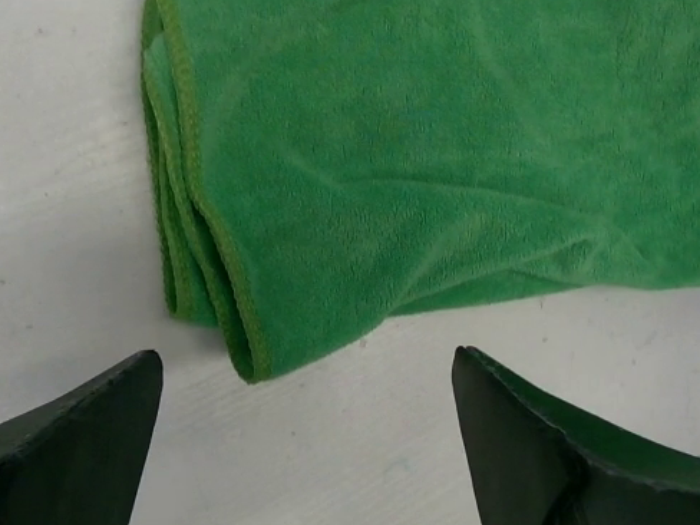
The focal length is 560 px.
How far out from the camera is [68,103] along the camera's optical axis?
187 millimetres

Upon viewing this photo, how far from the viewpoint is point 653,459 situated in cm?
7.8

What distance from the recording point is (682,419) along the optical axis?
13.03 inches

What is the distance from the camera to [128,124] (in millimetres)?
195

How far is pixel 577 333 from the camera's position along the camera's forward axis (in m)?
0.290

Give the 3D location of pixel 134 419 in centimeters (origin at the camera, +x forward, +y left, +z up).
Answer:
(12.5, 4.9, -3.6)

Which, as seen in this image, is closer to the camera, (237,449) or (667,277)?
(237,449)

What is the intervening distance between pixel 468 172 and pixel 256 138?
0.312 feet

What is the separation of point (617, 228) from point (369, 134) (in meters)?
0.126

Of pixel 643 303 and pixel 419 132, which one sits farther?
pixel 643 303

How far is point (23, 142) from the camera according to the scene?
0.598 ft

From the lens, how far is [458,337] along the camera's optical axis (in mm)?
260

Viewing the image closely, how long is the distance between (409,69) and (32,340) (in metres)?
0.176

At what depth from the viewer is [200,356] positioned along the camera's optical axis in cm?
21.3

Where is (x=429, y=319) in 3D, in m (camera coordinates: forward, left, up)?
(0.253, -0.036, -0.026)

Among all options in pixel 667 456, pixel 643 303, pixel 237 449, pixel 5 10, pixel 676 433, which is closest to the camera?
pixel 667 456

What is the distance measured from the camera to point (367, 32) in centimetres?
22.3

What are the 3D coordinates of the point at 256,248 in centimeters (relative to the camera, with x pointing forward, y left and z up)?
(20.3, 3.4, 0.5)

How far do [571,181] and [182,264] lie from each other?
0.183m

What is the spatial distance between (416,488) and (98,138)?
0.202m

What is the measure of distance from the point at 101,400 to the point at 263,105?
5.19 inches

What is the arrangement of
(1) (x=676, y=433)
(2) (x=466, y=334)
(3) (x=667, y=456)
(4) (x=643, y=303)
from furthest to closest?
(1) (x=676, y=433), (4) (x=643, y=303), (2) (x=466, y=334), (3) (x=667, y=456)

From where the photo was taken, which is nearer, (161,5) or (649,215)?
(161,5)
